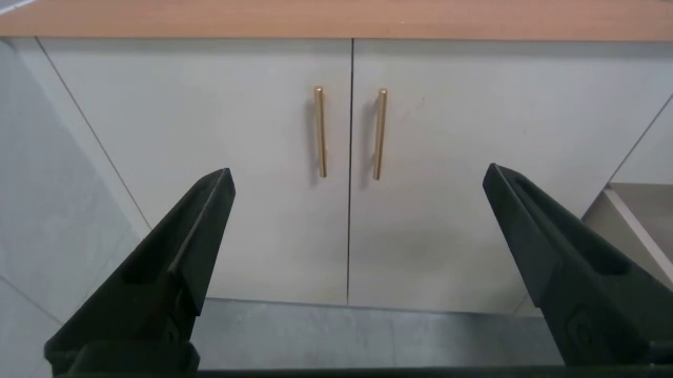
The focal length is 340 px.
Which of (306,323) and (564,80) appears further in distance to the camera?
(306,323)

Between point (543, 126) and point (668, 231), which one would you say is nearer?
point (543, 126)

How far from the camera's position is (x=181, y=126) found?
0.467m

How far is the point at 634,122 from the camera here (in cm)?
43.5

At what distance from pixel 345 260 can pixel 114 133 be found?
440 mm

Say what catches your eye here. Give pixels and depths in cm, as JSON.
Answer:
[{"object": "cabinet doors", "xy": [263, 210], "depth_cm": 57.9}]

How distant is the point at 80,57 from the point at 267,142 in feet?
0.788

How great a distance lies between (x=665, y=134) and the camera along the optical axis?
45.0 centimetres

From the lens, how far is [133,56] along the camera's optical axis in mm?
399

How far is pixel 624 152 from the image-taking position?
0.472 metres

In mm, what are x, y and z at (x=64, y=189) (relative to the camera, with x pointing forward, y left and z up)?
(493, 389, 5)

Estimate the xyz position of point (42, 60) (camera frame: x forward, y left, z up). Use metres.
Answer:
(0.416, 0.355, 0.162)

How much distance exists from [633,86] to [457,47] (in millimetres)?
224

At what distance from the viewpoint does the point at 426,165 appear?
1.632ft

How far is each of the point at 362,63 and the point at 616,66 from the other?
28.8 cm

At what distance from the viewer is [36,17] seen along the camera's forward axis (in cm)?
37.5

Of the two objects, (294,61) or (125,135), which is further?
(125,135)

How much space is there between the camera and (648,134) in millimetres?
450
